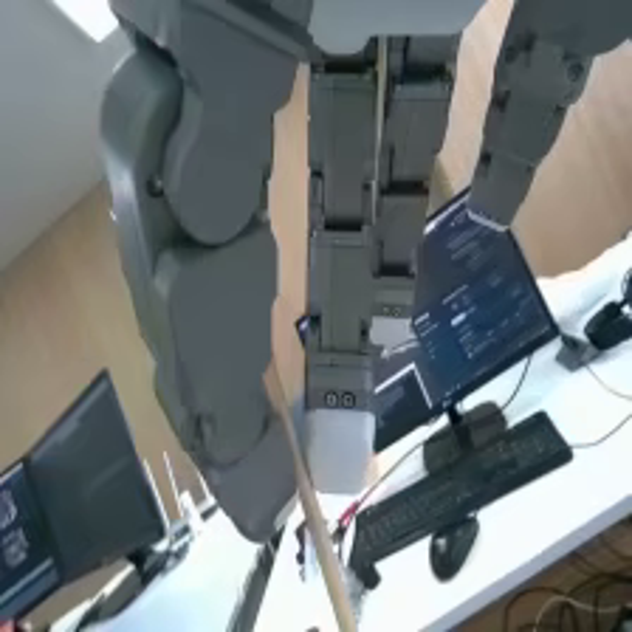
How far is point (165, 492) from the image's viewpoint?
2.854 m

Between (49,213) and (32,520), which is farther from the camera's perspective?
(49,213)

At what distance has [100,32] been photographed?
1.944 m

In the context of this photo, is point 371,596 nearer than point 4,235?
Yes

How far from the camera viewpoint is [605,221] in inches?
88.30

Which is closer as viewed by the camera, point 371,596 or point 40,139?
point 371,596

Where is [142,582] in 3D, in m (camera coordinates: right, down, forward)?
(-0.469, 0.534, 1.011)

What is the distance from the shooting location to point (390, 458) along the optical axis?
108.5cm

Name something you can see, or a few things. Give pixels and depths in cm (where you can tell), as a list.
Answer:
- monitor [481,303]: 89.2 cm
- white desk [529,529]: 57.6 cm
- wooden chopstick [325,548]

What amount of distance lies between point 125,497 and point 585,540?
3.004 ft

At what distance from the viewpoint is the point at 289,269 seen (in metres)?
2.689

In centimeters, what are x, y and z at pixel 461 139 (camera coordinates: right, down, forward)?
(85.6, -79.9, 233.5)

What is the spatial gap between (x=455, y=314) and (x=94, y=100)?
2.417 meters

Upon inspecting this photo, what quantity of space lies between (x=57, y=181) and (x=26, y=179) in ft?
0.637

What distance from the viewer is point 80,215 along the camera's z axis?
291.6 centimetres

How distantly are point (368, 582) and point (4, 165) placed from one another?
2746 mm

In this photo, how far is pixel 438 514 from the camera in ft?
2.362

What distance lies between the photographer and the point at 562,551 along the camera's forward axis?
0.530 m
